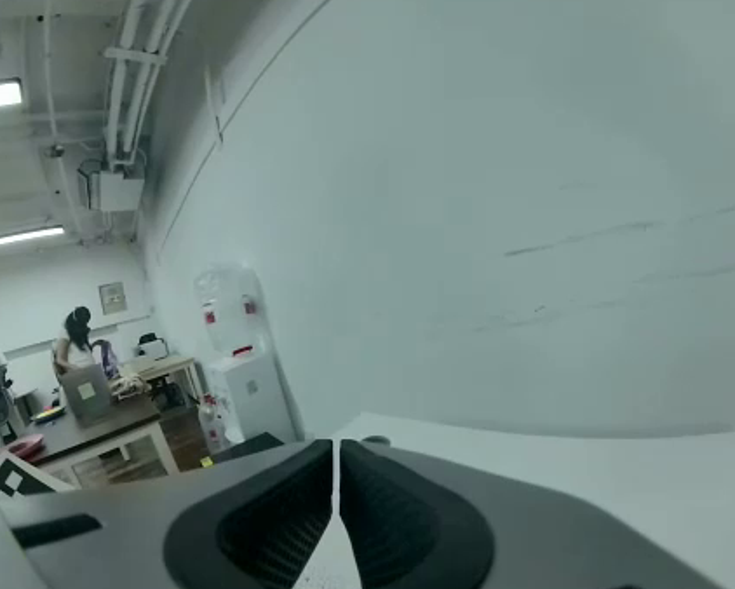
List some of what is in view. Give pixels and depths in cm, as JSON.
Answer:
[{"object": "distant desk", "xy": [107, 429], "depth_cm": 66.3}]

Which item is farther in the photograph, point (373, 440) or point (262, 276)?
point (262, 276)

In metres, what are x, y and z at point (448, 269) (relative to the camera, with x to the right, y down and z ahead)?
(0.204, -0.064, 0.660)

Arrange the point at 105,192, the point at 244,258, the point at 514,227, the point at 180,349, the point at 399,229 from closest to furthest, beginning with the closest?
the point at 514,227, the point at 399,229, the point at 244,258, the point at 105,192, the point at 180,349

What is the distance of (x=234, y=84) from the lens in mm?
1157

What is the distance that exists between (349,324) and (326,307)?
11.9 centimetres

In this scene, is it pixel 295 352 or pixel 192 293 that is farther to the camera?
pixel 192 293

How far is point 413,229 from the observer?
699mm

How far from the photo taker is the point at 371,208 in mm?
767

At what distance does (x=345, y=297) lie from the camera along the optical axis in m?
0.900

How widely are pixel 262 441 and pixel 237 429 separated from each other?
16.8 centimetres

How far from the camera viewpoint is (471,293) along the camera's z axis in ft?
2.077

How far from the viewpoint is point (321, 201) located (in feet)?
2.902

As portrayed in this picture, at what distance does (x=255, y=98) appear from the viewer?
39.93 inches

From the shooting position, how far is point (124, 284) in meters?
3.553

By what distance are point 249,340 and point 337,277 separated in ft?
2.114

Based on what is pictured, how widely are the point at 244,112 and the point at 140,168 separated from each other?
2.178 meters

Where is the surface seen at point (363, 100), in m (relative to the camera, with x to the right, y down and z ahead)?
(-0.001, -0.583, 0.702)
